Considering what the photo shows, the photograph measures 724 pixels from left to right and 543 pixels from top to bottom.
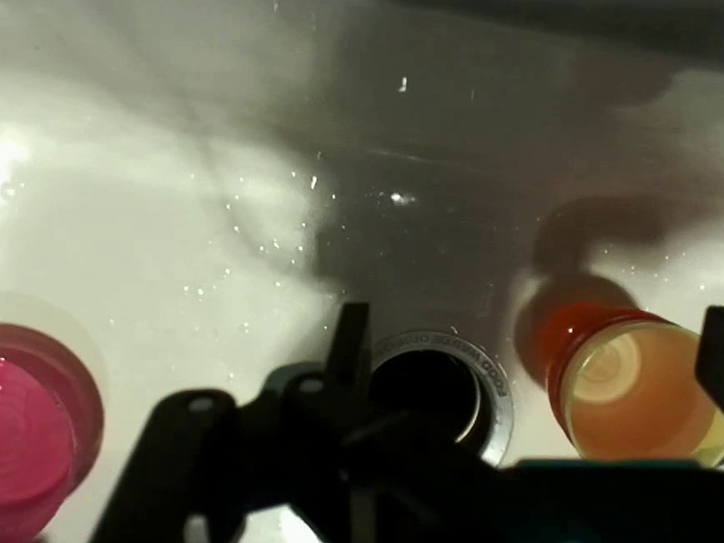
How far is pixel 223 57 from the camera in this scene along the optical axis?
0.36 meters

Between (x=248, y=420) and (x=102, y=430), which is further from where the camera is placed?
(x=102, y=430)

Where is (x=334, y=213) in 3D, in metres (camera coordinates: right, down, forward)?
(-0.016, -0.036, 0.377)

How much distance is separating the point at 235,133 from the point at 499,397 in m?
0.23

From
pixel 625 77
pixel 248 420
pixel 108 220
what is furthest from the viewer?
pixel 108 220

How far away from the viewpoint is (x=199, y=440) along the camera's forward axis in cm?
10.1

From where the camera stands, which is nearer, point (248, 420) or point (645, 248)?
point (248, 420)

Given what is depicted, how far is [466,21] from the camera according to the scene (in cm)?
35.7

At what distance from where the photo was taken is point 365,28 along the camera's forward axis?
0.36 metres

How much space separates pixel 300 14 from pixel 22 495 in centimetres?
33.0

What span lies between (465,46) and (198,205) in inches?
7.36

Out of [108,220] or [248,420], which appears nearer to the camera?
[248,420]

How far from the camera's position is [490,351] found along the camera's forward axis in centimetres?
38.2

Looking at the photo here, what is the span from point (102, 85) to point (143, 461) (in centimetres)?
32.6

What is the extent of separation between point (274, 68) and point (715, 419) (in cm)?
30.2

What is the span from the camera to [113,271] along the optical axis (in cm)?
38.3

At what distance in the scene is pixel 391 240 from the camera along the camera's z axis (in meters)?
0.38

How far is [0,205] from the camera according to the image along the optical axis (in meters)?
0.38

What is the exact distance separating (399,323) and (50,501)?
0.23 m

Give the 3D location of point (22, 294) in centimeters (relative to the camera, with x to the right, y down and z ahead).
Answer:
(-20.0, 1.3, 38.3)

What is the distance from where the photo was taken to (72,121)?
0.37 m

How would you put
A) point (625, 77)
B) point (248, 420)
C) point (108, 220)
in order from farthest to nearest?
point (108, 220), point (625, 77), point (248, 420)

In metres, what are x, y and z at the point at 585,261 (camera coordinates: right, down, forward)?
(0.140, -0.006, 0.372)
